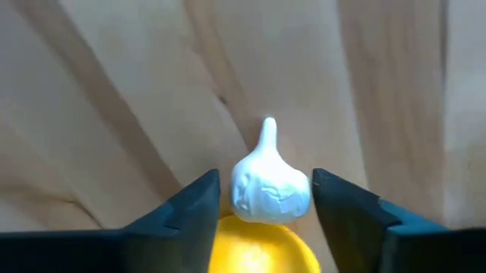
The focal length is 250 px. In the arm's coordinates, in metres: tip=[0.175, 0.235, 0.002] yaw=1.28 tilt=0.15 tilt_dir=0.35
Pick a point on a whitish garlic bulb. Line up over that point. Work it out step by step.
Whitish garlic bulb: at (269, 186)
Spot straight below the gripper: (271, 179)
Offset right in the picture ≈ -0.004 m
Offset up in the picture ≈ 0.011 m (measured parallel to the ground, though from here the point appears below the landing spot)
Picture right, in the arm's axes = (cos(yaw), sin(yaw)) = (cos(1.28), sin(1.28)) = (0.287, 0.958)
Picture up, in the arm's axes = (-sin(yaw), cos(yaw)) = (-0.958, 0.287)
Move = offset right × picture right + offset up × picture up = -0.004 × (0.287, 0.958) + 0.011 × (-0.958, 0.287) = (-0.012, -0.001) m
New position = tip + move = (0.175, 0.235) + (-0.012, -0.001) = (0.163, 0.234) m
Distance to move = √((-0.012)² + (-0.001)²) = 0.012 m
Lined up already (within 0.02 m)? 0.012 < 0.02, so yes
